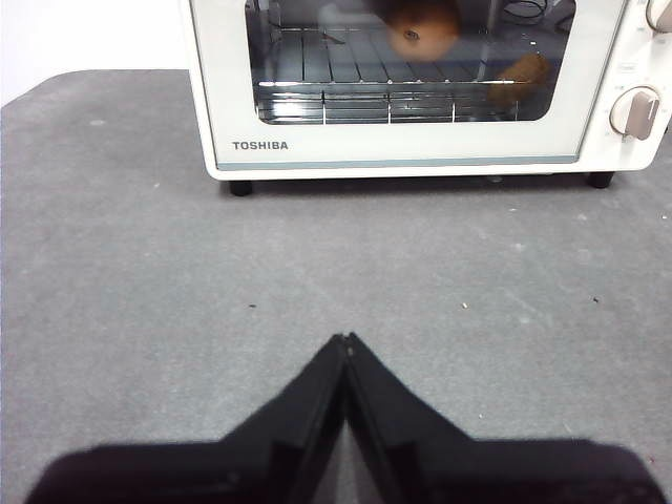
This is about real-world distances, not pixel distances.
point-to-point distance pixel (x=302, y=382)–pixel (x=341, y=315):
7.7 inches
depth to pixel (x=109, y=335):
11.0 inches
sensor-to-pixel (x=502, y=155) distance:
15.4 inches
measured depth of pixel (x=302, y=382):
3.9 inches
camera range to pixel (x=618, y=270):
13.1 inches
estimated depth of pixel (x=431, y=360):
10.5 inches
